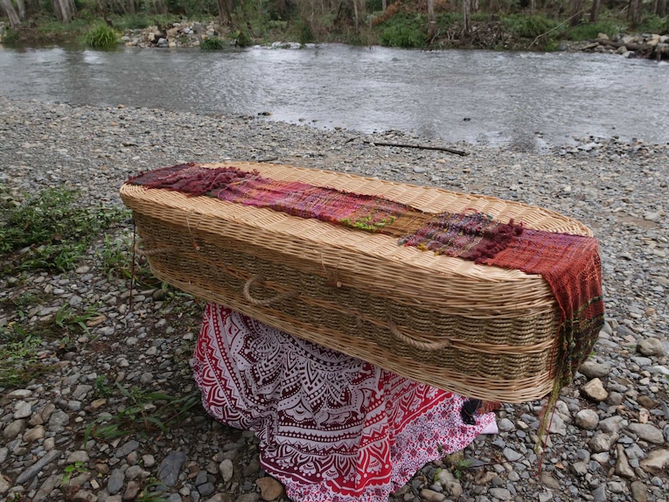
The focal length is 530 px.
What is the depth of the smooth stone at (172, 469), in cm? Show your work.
Edges: (182, 451), (166, 485)
Physical size ≈ 14.7 cm
Apparent size = √((182 − 166)² + (485 − 451)²) = 38 px
Depth = focal length × physical size / apparent size = 530 × 14.7 / 38 = 205.0 cm
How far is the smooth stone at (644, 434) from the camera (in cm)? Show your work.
Edges: (628, 425), (664, 440)
Physical size ≈ 16.6 cm
Apparent size = √((664 − 628)² + (440 − 425)²) = 39 px
Depth = focal length × physical size / apparent size = 530 × 16.6 / 39 = 225.6 cm
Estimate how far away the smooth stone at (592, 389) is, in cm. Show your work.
Edges: (591, 379), (602, 401)
Physical size ≈ 11.5 cm
Apparent size = √((602 − 591)² + (401 − 379)²) = 25 px
Depth = focal length × physical size / apparent size = 530 × 11.5 / 25 = 243.8 cm
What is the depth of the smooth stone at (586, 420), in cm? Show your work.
Edges: (574, 419), (599, 419)
Physical size ≈ 10.9 cm
Apparent size = 599 − 574 = 25 px
Depth = focal length × physical size / apparent size = 530 × 10.9 / 25 = 231.1 cm
